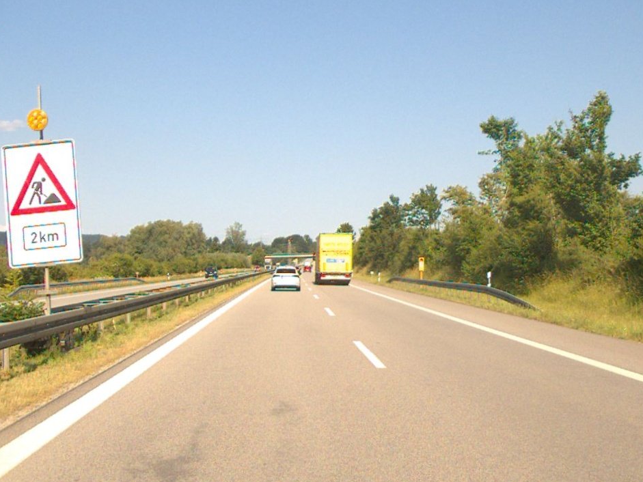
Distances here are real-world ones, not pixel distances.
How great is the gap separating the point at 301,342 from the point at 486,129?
56923 millimetres

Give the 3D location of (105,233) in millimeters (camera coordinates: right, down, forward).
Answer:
(-3699, -112, 18842)

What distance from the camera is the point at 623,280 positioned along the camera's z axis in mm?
40317

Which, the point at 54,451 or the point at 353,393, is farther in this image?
the point at 353,393

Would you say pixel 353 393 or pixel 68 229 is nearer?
pixel 353 393

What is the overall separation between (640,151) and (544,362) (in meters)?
42.2

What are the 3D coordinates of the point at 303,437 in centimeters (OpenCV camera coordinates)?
(-15, 165, 964)

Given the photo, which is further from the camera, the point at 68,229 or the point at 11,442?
the point at 68,229

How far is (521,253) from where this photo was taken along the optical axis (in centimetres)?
5608

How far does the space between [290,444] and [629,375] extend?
775 cm

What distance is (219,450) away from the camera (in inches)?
350

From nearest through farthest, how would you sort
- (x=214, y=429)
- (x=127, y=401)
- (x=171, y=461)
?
(x=171, y=461)
(x=214, y=429)
(x=127, y=401)

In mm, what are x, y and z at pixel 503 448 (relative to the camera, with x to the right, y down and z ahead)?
(1521, 1658, 9235)

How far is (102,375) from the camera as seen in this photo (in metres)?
14.9

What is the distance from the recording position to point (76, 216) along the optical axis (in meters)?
18.6

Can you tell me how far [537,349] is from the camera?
20228 mm

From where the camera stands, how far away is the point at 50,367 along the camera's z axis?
15.5m

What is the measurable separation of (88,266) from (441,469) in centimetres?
1154

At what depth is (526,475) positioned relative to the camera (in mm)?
8099

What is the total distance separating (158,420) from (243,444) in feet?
5.24

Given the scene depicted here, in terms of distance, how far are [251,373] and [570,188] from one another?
35.0 m

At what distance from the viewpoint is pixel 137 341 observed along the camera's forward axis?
21.0 metres

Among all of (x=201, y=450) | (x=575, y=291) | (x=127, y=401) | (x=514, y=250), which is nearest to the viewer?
(x=201, y=450)
